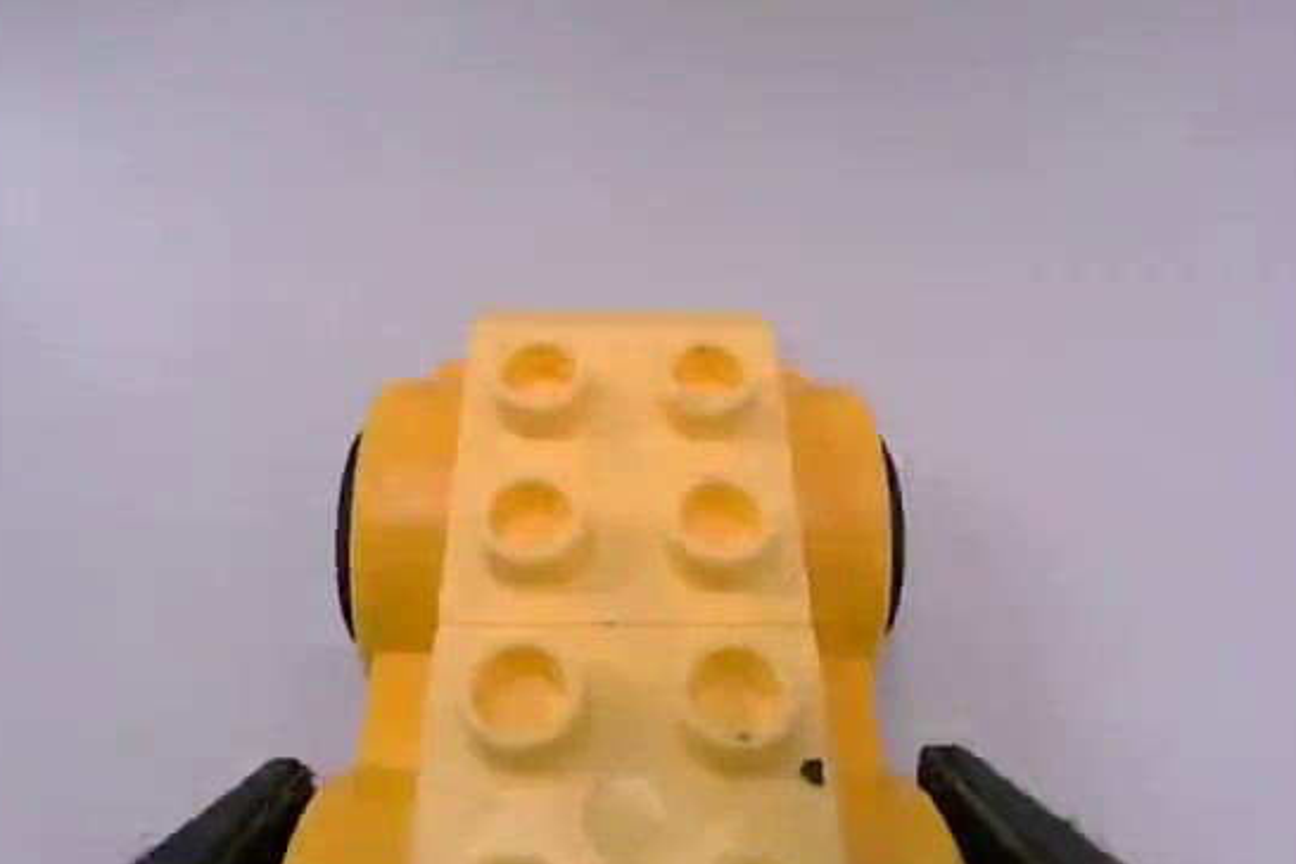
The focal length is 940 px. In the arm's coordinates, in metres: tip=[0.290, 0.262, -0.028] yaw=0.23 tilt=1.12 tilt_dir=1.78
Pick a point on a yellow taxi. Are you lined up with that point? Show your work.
Yellow taxi: at (625, 596)
Going straight down, the gripper lands at: (619, 805)
Error right in the image ≈ 0.000 m
Error up in the image ≈ 0.008 m
Image right, in the arm's axes = (cos(yaw), sin(yaw)) = (cos(0.23), sin(0.23)) = (0.974, 0.228)
Image up, in the arm's axes = (-sin(yaw), cos(yaw)) = (-0.228, 0.974)
Move = error right * image right + error up * image up = 0.000 * (0.974, 0.228) + 0.008 * (-0.228, 0.974) = (-0.002, 0.008) m
Goal = tip + move = (0.290, 0.262) + (-0.002, 0.008) = (0.288, 0.270) m
Length of the move = sqrt((-0.002)^2 + 0.008^2) = 0.008 m
Lined up (within 0.02 m)? 0.008 < 0.02, so yes
